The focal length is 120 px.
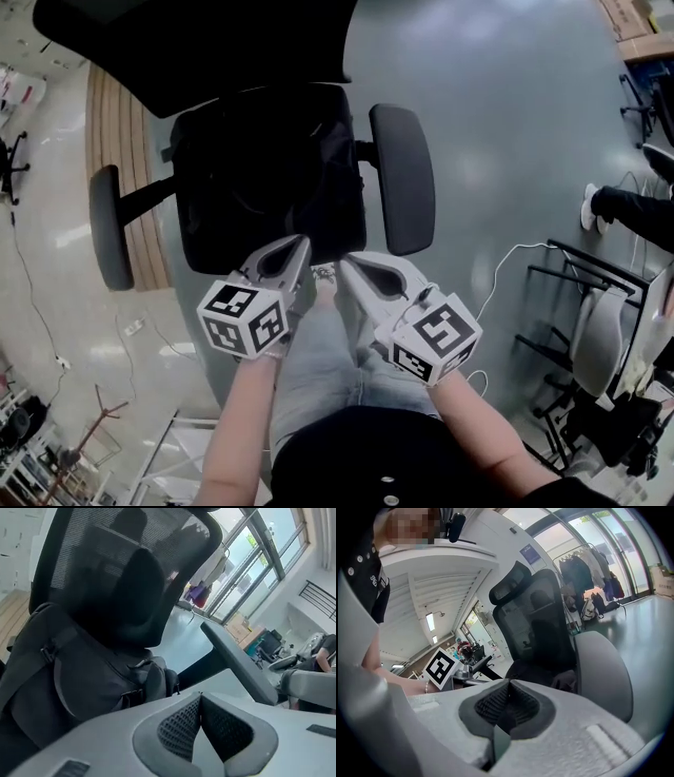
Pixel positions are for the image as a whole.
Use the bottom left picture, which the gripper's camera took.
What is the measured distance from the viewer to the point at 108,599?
353 mm

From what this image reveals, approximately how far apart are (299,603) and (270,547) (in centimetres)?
277.9

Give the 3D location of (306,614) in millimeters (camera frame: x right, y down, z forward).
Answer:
(4883, -957, 2398)

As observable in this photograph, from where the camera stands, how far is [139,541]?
28.8 cm

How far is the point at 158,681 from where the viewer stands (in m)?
0.261

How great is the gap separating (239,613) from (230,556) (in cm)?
180.5

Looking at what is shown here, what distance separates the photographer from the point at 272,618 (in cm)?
345.6

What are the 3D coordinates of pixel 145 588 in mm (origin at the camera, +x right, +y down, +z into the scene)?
(-76, -167, 363)

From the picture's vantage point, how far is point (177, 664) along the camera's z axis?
1.364 m

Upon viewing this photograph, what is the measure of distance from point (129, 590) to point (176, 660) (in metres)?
1.128

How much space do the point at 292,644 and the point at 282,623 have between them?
3.972ft

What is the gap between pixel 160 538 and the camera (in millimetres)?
294

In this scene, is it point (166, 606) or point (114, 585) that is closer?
point (114, 585)

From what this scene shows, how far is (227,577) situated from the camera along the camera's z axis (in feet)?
7.727

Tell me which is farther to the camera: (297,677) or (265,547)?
(265,547)

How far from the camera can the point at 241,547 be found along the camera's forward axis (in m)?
1.844

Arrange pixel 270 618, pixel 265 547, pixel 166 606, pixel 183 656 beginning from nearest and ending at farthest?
pixel 166 606 < pixel 183 656 < pixel 265 547 < pixel 270 618
